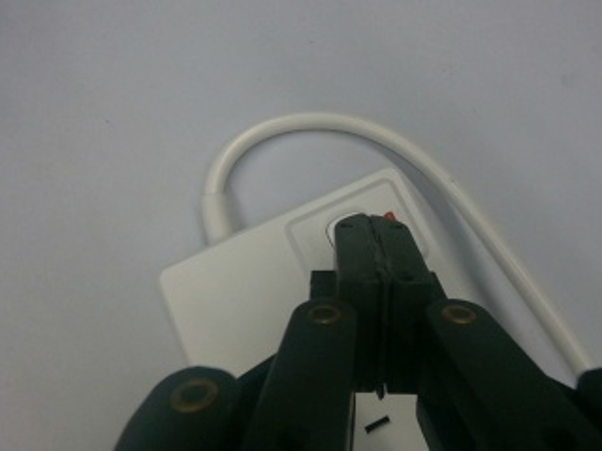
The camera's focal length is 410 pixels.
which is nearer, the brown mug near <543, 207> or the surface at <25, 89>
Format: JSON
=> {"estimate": null}
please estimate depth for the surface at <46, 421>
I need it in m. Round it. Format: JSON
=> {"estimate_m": 0.15}
